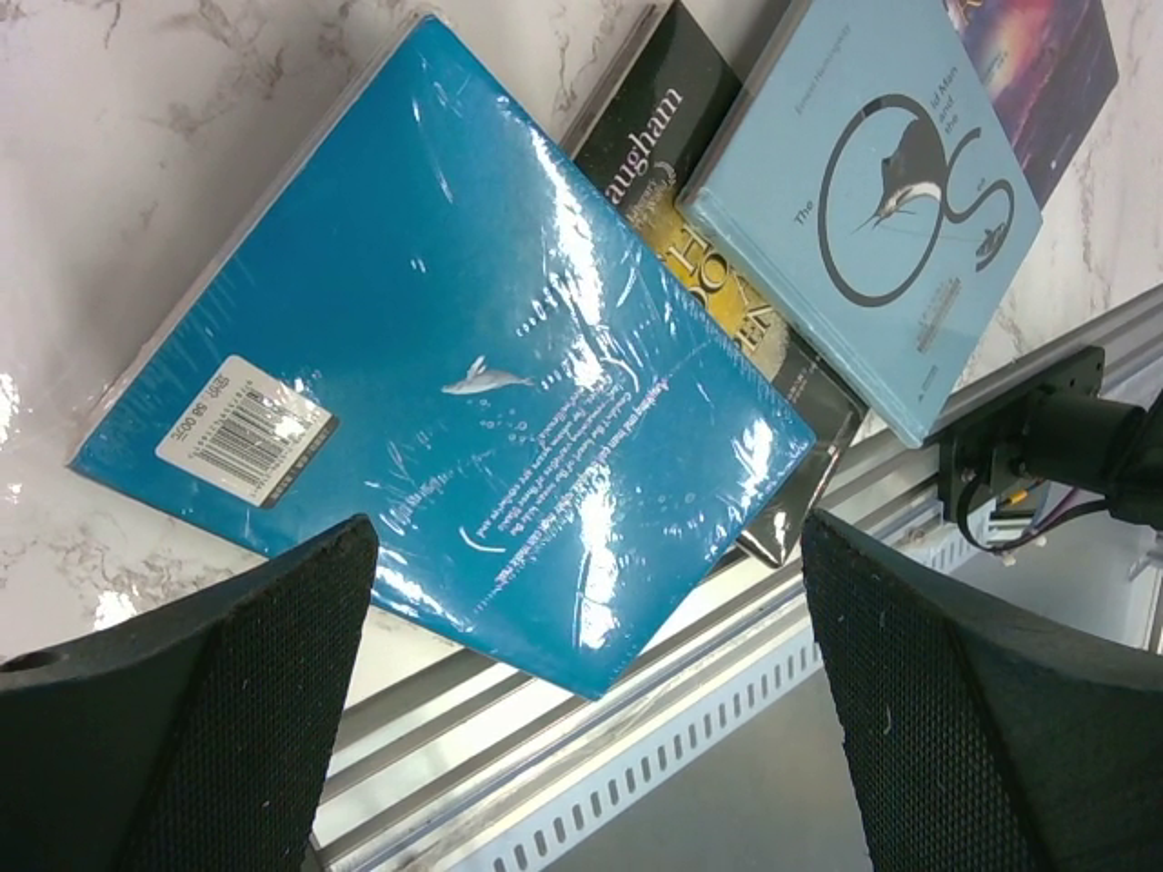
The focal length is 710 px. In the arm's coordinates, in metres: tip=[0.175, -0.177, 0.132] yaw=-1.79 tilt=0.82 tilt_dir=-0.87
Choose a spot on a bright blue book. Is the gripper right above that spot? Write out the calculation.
Bright blue book: at (438, 346)
Where the gripper would land: (429, 439)
Offset right in the image ≈ 0.003 m
Offset up in the image ≈ 0.029 m
Image right, in the arm's axes = (cos(yaw), sin(yaw)) = (cos(-1.79), sin(-1.79)) = (-0.217, -0.976)
Image up, in the arm's axes = (-sin(yaw), cos(yaw)) = (0.976, -0.217)
Move = offset right × image right + offset up × image up = 0.003 × (-0.217, -0.976) + 0.029 × (0.976, -0.217) = (0.028, -0.009) m
New position = tip + move = (0.175, -0.177) + (0.028, -0.009) = (0.203, -0.186) m
Length of the move = √(0.028² + (-0.009)²) = 0.029 m
Lined up (within 0.02 m)? 0.029 ≥ 0.02, so no
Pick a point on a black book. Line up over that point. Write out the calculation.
Black book: at (640, 137)
Where the gripper would land: (429, 439)
Offset right in the image ≈ 0.091 m
Offset up in the image ≈ 0.096 m
Image right, in the arm's axes = (cos(yaw), sin(yaw)) = (cos(-1.79), sin(-1.79)) = (-0.217, -0.976)
Image up, in the arm's axes = (-sin(yaw), cos(yaw)) = (0.976, -0.217)
Move = offset right × image right + offset up × image up = 0.091 × (-0.217, -0.976) + 0.096 × (0.976, -0.217) = (0.074, -0.110) m
New position = tip + move = (0.175, -0.177) + (0.074, -0.110) = (0.249, -0.287) m
Length of the move = √(0.074² + (-0.110)²) = 0.133 m
Lined up before the move (within 0.02 m)? 0.133 ≥ 0.02, so no
